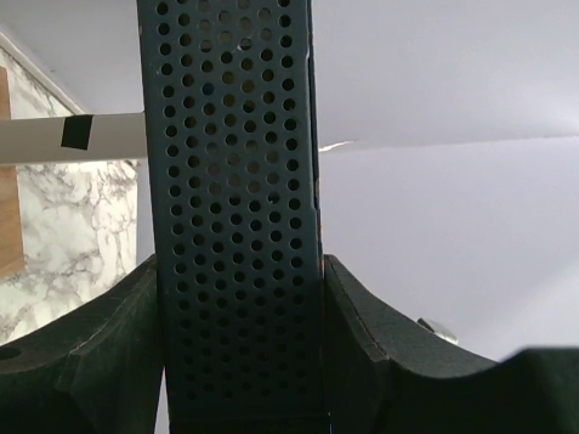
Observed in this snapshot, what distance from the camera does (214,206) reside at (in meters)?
0.122

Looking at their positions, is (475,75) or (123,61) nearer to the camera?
(123,61)

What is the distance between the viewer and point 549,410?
35mm

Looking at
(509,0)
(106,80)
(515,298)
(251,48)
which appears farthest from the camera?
(515,298)

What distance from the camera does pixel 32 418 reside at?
0.056 metres

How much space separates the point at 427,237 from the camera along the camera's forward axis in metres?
0.935

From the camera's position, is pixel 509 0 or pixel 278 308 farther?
pixel 509 0

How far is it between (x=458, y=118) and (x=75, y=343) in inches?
34.17

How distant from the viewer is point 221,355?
0.126 metres

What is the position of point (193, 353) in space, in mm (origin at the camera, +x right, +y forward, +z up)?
(-25, 125, -36)

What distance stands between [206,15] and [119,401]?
3.51 inches

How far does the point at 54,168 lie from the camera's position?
2.016 ft

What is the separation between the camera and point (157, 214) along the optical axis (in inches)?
4.79

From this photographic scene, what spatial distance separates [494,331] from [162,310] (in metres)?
0.879

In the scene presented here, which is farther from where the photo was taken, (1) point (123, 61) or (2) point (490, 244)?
(2) point (490, 244)

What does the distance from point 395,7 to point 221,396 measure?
521 millimetres

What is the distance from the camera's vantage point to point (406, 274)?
0.920 m

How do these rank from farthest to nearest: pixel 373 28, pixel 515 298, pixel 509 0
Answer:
pixel 515 298
pixel 373 28
pixel 509 0

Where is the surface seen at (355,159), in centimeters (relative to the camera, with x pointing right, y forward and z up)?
(13.3, 98.3, 11.7)

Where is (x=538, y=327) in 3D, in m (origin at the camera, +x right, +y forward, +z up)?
(0.448, 0.879, -0.199)

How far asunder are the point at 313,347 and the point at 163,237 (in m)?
0.049

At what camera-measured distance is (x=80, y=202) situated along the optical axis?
27.08 inches

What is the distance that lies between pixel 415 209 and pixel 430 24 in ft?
1.449
